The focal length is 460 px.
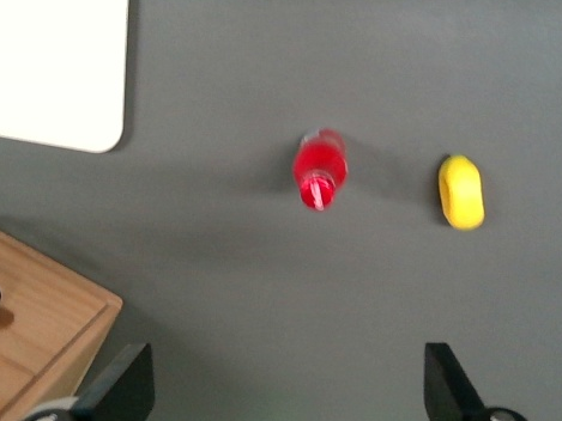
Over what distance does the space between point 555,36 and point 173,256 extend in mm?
515

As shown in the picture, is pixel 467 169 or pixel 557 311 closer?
pixel 467 169

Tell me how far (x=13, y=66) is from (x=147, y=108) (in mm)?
157

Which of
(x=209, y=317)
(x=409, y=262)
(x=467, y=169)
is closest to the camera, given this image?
(x=467, y=169)

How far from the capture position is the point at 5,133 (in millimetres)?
563

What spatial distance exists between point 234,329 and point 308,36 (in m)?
0.382

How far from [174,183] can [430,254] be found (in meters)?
0.326

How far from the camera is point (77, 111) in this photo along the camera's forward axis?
0.546m

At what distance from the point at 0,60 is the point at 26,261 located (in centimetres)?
24.0

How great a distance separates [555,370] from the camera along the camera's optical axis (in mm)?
600

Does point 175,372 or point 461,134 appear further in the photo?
point 175,372

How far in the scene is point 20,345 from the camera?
19.22 inches

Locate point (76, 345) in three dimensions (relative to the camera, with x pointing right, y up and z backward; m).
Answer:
(-0.225, -0.148, -0.526)

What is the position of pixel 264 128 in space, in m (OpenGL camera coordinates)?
(-0.019, 0.095, -0.535)

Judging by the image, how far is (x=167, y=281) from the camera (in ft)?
2.002

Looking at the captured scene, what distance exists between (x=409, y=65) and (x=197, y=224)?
1.031 ft

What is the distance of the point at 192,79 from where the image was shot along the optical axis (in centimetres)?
52.6

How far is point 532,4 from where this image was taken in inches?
18.36

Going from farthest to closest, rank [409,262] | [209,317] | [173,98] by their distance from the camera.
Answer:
[209,317] → [409,262] → [173,98]

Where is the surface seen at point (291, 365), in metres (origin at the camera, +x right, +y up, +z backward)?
(0.015, -0.210, -0.633)

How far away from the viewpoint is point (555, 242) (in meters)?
0.545

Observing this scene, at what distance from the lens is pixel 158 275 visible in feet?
1.998

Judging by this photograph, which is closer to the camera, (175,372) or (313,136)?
(313,136)
